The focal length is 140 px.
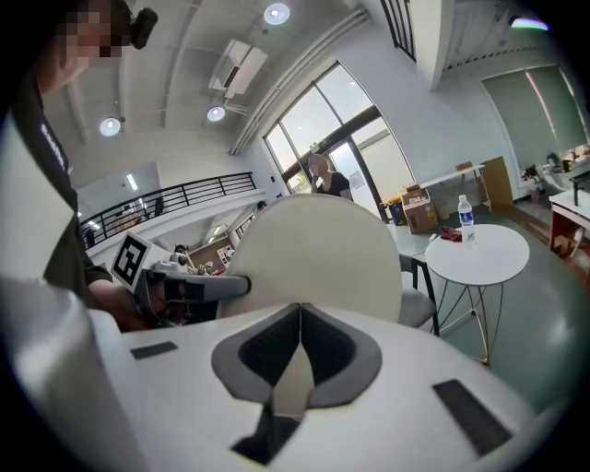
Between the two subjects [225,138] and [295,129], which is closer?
[295,129]

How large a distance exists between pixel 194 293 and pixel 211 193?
486.6 cm

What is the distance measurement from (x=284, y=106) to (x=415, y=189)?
13.755 feet

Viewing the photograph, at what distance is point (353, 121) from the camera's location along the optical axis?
261.9 cm

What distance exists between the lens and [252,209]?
5.569m

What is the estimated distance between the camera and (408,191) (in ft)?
7.134

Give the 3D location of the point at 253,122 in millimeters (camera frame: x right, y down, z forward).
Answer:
(-1475, -3654, 3629)

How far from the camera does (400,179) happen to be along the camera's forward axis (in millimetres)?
2594

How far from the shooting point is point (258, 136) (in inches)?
161.92

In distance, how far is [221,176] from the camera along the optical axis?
4.205m

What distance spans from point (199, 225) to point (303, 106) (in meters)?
4.989

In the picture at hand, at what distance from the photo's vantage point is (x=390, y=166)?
2.631 m

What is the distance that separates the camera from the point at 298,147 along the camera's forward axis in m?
3.780

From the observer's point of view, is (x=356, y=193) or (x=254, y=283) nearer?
(x=254, y=283)

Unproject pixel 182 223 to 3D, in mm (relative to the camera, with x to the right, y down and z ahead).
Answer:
(-3219, -328, 3200)

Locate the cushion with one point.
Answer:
(317,254)

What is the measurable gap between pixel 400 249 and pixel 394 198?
1337mm

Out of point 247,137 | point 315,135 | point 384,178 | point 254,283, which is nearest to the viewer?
point 254,283
